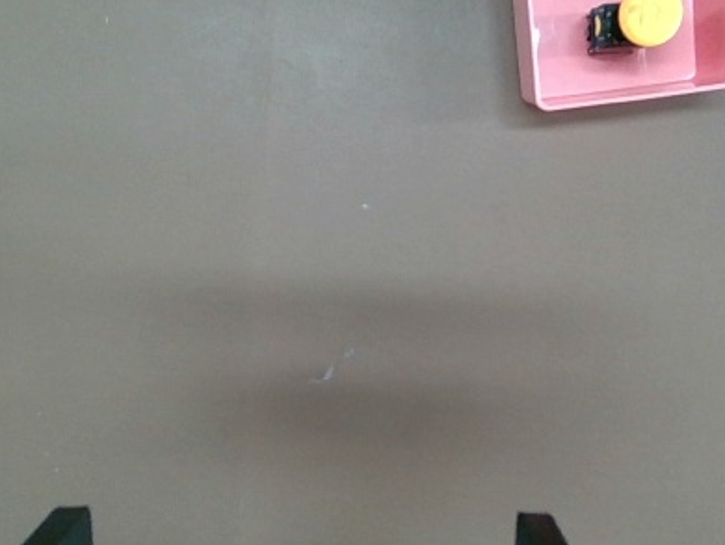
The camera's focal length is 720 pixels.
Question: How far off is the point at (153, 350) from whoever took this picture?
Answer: Approximately 55.8 cm

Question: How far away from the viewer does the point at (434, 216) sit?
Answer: Approximately 54.1 cm

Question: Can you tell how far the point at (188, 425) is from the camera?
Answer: Approximately 56.9 cm

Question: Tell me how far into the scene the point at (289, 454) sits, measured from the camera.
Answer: Approximately 57.4 cm

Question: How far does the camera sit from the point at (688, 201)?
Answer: Approximately 54.1 cm

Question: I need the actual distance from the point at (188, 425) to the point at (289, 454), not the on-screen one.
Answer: Approximately 8.3 cm

